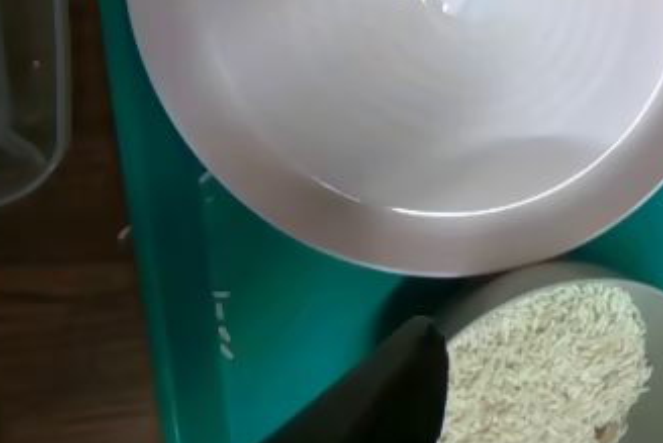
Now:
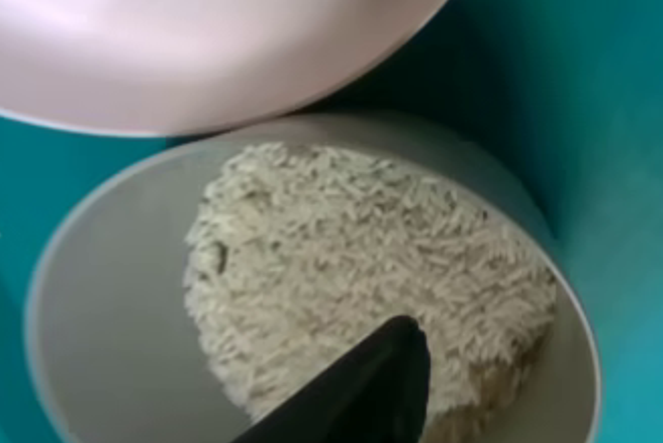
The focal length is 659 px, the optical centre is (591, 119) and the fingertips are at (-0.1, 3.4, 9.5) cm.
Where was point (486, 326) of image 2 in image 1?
[607, 399]
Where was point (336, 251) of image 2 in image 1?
[522, 352]
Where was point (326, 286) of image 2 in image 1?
[512, 378]
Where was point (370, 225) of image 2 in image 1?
[547, 332]
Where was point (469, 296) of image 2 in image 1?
[601, 378]
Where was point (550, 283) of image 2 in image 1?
[647, 366]
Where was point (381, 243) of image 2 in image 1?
[554, 345]
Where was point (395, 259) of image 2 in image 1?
[562, 356]
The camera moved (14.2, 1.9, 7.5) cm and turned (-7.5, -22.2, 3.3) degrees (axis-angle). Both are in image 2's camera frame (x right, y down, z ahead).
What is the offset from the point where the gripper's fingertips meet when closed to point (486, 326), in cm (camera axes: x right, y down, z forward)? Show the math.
Same point in image 1: (607, 399)
Lens distortion: small
Without the rotation = (607, 399) rotated by (7.5, 22.2, -3.3) degrees = (887, 313)
Disparity in x = 887 - 486 = 401 px
Pixels from centre = 887 - 591 = 296 px
Depth = (focal length * move right - pixels from centre * move ahead) / disparity = (659 * 14.2 - 296 * 7.5) / 401 = (9357.8 - 2220) / 401 = 7137.8 / 401 = 17.8 cm
Right of the camera = (x - centre x) * depth / focal length = (486 - 591) * 17.8 / 659 = -2.8 cm
Down from the camera = (y - centre y) * depth / focal length = (326 - 119) * 17.8 / 659 = 5.6 cm
Offset = (right, down, depth) - fingertips = (-2.8, 5.6, 17.8) - (-0.1, 3.4, 9.5) = (-2.7, 2.2, 8.3) cm
If I closed now, would that point be between the fingertips? no
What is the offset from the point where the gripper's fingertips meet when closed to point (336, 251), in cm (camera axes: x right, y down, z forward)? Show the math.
Same point in image 1: (522, 352)
Lens distortion: small
Without the rotation = (522, 352) rotated by (7.5, 22.2, -3.3) degrees = (792, 261)
Disparity in x = 792 - 336 = 456 px
Pixels from centre = 792 - 591 = 201 px
Depth = (focal length * move right - pixels from centre * move ahead) / disparity = (659 * 14.2 - 201 * 7.5) / 456 = (9357.8 - 1507.5) / 456 = 7850.3 / 456 = 17.2 cm
Right of the camera = (x - centre x) * depth / focal length = (336 - 591) * 17.2 / 659 = -6.7 cm
Down from the camera = (y - centre y) * depth / focal length = (251 - 119) * 17.2 / 659 = 3.4 cm
Offset = (right, down, depth) - fingertips = (-6.7, 3.4, 17.2) - (-0.1, 3.4, 9.5) = (-6.6, 0.0, 7.7) cm
If I closed now, would that point be between the fingertips? no
